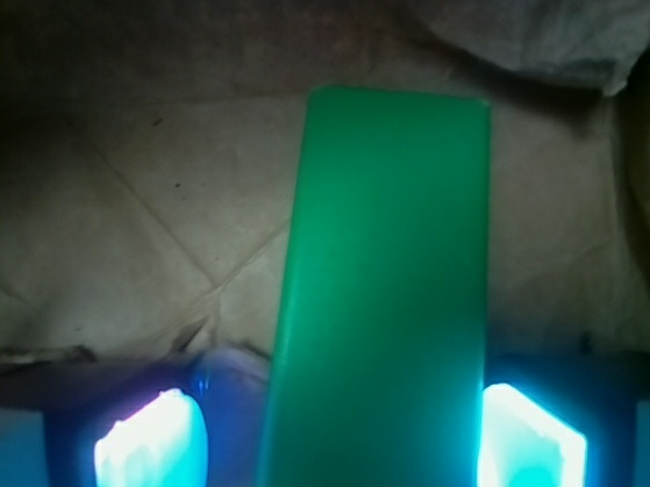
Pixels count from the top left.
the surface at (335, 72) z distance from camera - 8 centimeters
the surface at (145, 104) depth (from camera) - 8 centimeters
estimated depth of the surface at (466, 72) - 8 centimeters
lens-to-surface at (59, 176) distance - 7 centimeters
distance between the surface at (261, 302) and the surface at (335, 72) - 5 centimeters
